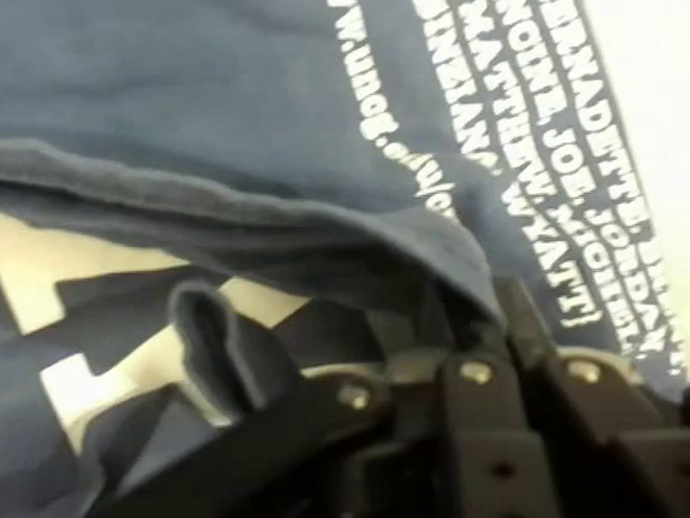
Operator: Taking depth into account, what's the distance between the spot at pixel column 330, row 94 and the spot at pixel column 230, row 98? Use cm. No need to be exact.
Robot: 3 centimetres
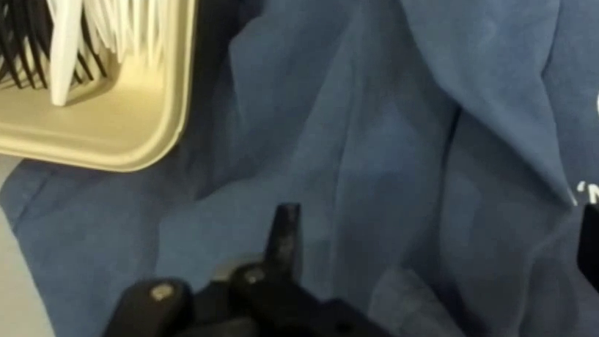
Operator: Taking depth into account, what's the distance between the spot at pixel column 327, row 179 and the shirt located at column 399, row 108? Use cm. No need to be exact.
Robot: 4 centimetres
